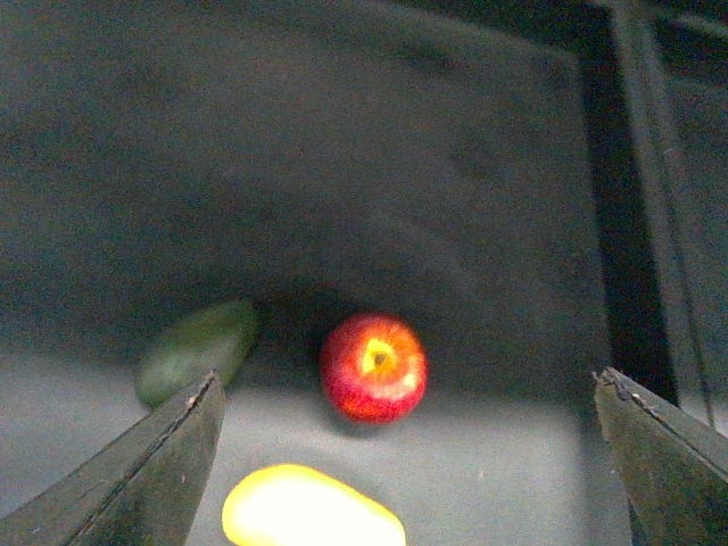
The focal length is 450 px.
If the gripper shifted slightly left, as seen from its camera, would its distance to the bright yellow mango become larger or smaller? smaller
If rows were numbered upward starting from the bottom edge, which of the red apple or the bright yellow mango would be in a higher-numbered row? the red apple
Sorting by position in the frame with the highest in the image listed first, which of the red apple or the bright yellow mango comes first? the red apple
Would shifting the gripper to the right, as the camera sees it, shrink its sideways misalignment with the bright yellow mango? no
